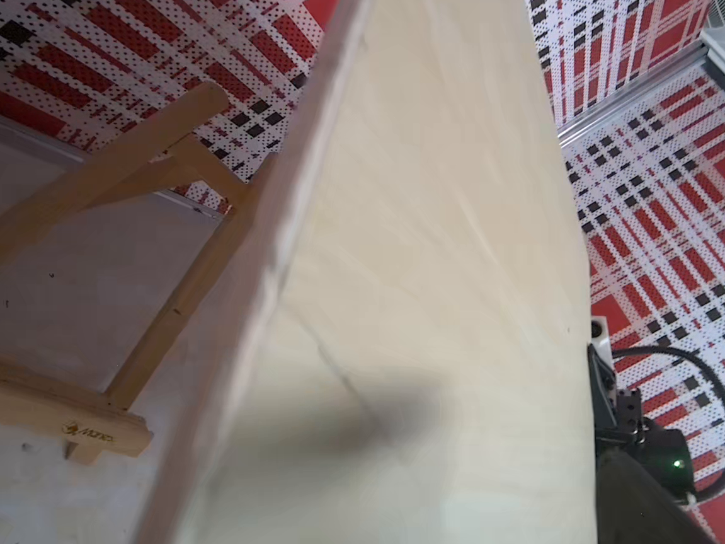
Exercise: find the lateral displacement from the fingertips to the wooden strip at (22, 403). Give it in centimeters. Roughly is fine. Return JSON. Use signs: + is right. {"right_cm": -25}
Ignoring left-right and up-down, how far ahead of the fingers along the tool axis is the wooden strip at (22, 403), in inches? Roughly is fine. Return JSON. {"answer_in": 5}
